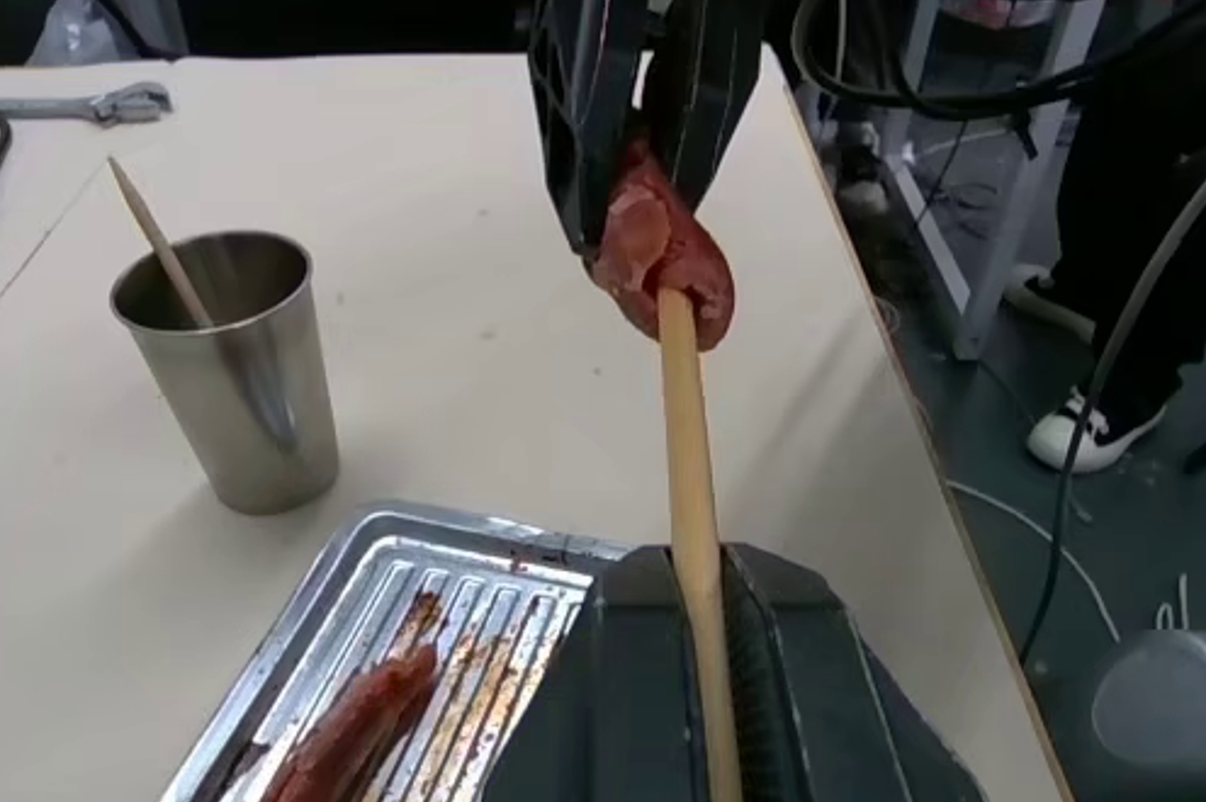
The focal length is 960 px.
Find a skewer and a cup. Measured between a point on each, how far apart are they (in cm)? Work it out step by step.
Skewer: at (682, 450), depth ≈ 10.8 cm
Cup: at (241, 368), depth ≈ 30.7 cm
Offset across the image ≈ 13.1 cm
Depth offset = 30.7 - 10.8 = 19.9 cm
Distance = sqrt(offset across the image^2 + depth offset^2) = sqrt(13.1^2 + 19.9^2) = 23.8 cm
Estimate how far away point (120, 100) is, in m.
0.602
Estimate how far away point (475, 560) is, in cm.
33.5
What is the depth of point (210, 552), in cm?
34.0
